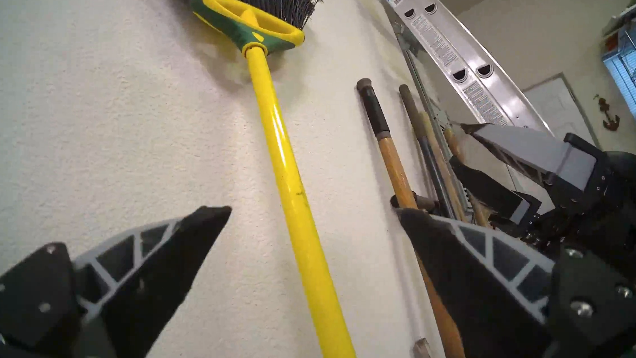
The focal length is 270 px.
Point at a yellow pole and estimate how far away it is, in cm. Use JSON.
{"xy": [337, 349], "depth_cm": 18.5}
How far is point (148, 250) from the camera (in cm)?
7.2
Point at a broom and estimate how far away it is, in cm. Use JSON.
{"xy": [261, 11], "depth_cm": 40.5}
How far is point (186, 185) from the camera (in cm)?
28.0
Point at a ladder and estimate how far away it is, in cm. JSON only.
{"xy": [492, 97], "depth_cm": 69.4}
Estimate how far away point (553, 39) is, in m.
2.259
